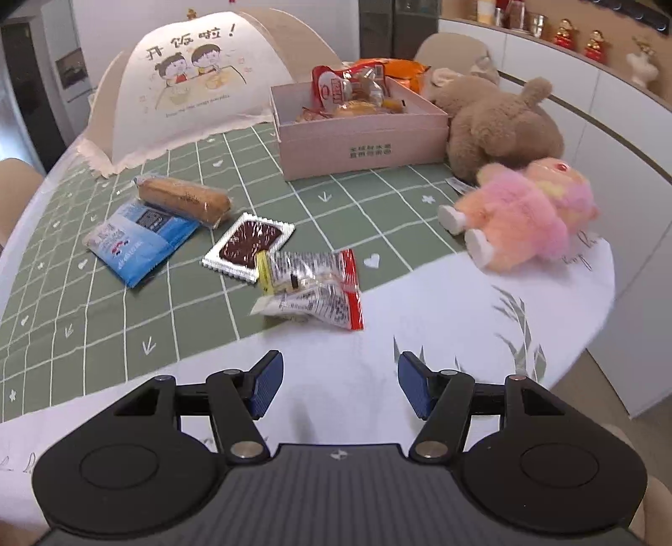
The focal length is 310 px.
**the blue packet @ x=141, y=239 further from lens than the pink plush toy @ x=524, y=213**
Yep

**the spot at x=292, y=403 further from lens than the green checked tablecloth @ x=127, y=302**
Nope

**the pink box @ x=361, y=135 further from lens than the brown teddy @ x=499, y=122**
Yep

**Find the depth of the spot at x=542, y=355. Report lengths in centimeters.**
19

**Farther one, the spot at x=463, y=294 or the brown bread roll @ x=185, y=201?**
brown bread roll @ x=185, y=201

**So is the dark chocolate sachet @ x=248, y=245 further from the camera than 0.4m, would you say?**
Nope

